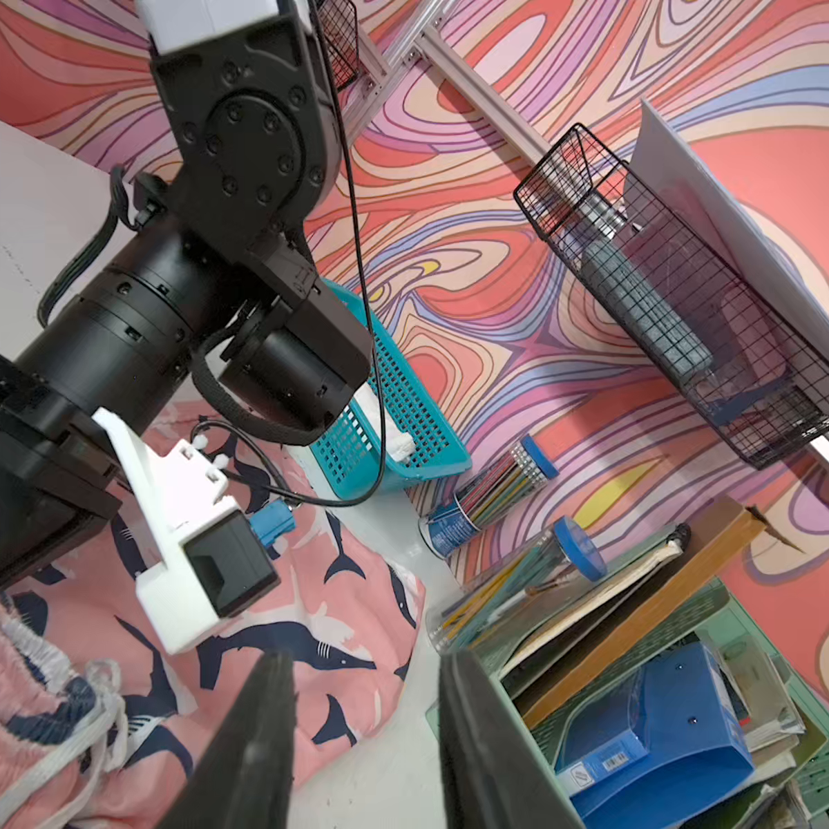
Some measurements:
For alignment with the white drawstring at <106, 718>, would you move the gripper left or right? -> left
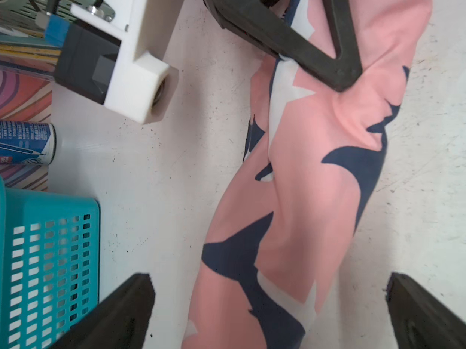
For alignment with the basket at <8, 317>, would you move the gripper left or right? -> left
